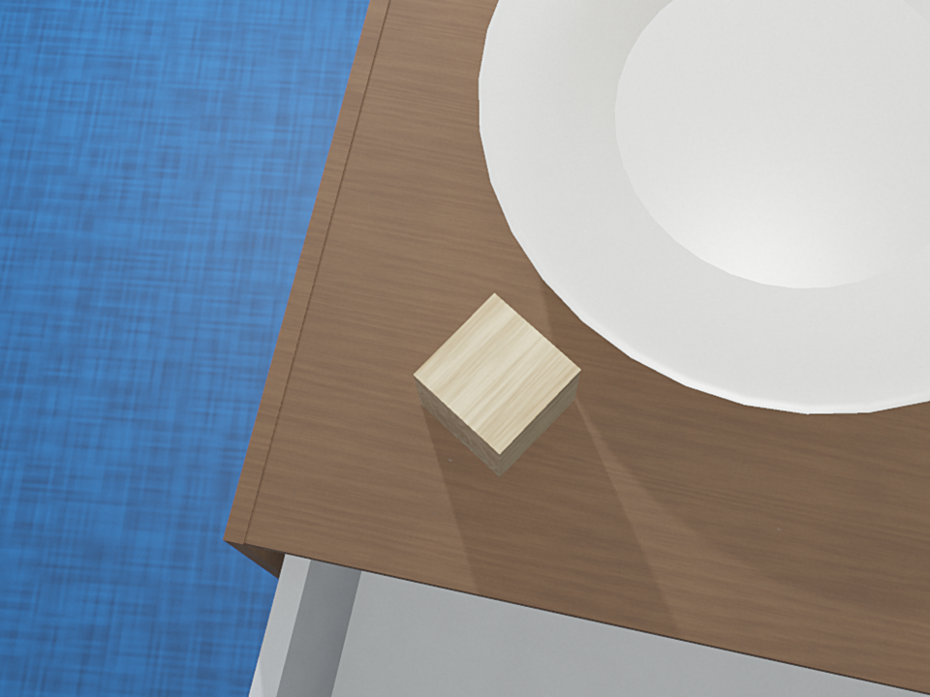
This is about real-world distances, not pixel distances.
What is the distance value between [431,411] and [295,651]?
9.5 centimetres

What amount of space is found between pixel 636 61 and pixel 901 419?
13.3 centimetres

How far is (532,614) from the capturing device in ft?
1.661

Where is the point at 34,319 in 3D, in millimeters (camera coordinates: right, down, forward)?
(-245, -16, 730)

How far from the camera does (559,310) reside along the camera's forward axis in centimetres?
37.5

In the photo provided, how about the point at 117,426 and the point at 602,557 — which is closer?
the point at 602,557

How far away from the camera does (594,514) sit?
0.358m

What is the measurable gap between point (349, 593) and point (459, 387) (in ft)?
0.592

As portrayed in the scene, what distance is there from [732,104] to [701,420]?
99 millimetres

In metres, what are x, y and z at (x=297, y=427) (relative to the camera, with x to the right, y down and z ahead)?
(-0.048, 0.023, 0.367)

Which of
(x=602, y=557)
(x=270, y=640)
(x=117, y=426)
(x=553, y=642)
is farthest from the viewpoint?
(x=117, y=426)

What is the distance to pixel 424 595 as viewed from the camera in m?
0.510

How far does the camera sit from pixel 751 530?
35.5cm

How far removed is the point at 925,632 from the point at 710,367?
0.092m

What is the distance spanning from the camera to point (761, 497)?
0.358 meters

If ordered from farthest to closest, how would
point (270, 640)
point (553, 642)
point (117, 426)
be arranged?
point (117, 426) → point (553, 642) → point (270, 640)

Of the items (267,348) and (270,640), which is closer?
(270,640)

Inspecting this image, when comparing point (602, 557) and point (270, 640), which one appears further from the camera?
point (270, 640)

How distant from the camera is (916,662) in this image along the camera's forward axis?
1.128 ft

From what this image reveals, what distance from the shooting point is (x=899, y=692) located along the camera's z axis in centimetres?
49.4

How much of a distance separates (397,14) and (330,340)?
0.359ft

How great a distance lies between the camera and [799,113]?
38.7cm

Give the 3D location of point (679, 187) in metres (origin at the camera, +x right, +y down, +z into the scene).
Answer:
(0.064, -0.048, 0.381)
